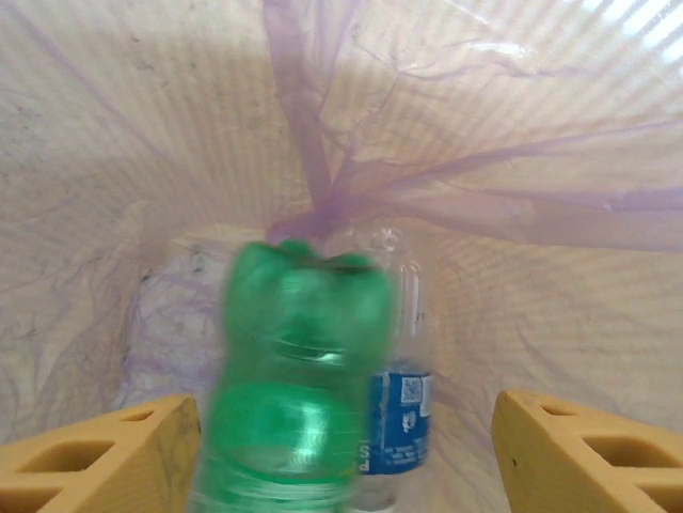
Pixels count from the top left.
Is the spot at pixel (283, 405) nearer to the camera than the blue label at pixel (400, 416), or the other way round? spot at pixel (283, 405)
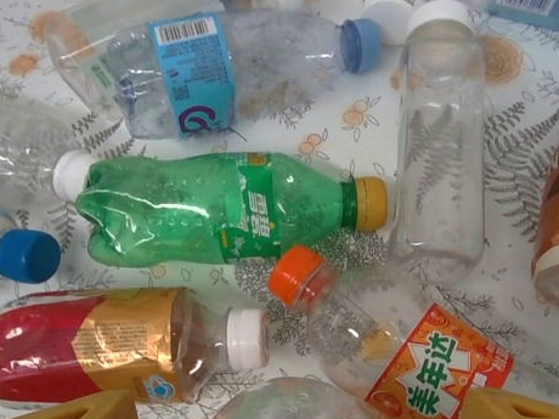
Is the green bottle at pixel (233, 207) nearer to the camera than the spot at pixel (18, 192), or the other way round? green bottle at pixel (233, 207)
